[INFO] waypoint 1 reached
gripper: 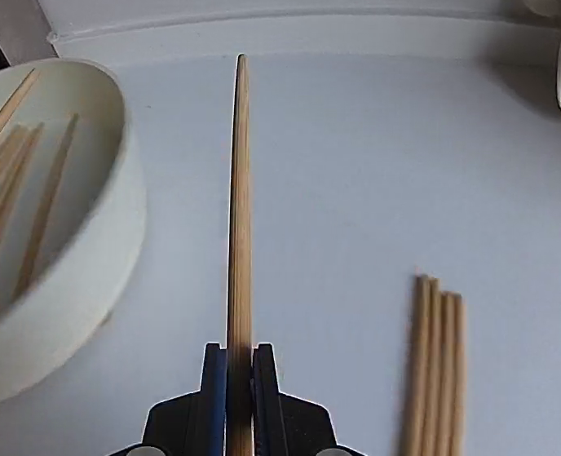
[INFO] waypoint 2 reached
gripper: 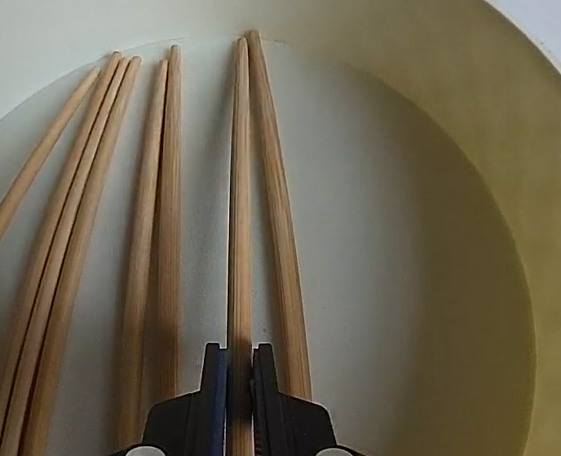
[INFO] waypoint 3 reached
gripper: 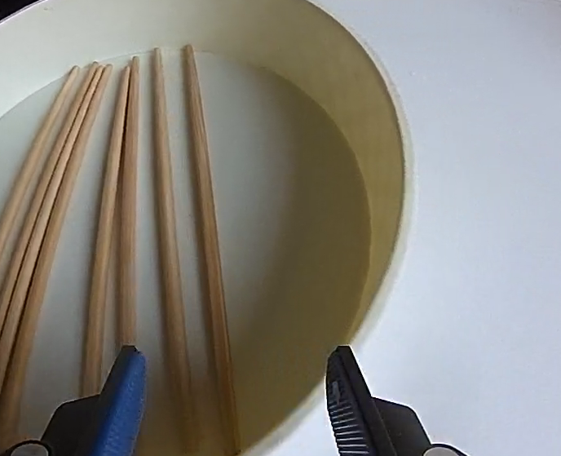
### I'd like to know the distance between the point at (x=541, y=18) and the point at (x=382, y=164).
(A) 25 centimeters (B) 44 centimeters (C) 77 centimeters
A

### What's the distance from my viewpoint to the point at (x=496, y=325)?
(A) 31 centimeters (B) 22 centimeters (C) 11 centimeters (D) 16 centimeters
B

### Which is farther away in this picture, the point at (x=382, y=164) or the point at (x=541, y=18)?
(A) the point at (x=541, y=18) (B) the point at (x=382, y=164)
A

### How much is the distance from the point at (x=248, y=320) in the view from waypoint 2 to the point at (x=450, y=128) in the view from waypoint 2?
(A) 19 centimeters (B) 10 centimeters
B

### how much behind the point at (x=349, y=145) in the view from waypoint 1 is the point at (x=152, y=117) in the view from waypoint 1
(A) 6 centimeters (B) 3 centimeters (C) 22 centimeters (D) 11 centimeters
A

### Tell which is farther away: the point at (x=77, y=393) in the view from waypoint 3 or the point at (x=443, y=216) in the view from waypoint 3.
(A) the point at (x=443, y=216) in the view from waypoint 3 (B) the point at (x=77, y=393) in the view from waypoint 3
A

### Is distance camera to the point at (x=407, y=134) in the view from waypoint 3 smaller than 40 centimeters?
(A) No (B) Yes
B

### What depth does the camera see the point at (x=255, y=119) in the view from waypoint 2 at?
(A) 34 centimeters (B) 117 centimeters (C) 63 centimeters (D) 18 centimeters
D

